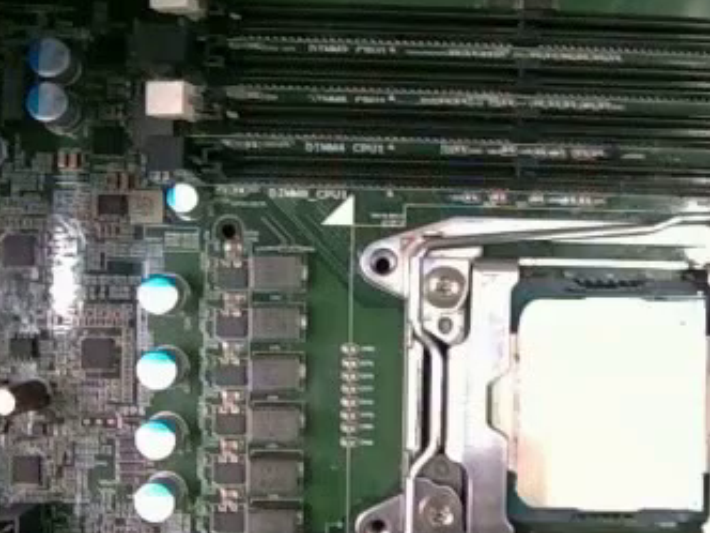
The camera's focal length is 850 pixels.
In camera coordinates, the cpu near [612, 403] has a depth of 6.7 inches.
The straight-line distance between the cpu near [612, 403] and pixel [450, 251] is 1.8 inches.
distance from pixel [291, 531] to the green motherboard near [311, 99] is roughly 3.5 inches
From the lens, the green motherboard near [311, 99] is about 7.1 inches away.
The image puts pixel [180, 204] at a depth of 6.8 inches.
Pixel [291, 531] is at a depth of 6.8 inches.
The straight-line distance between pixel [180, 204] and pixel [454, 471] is 3.1 inches.
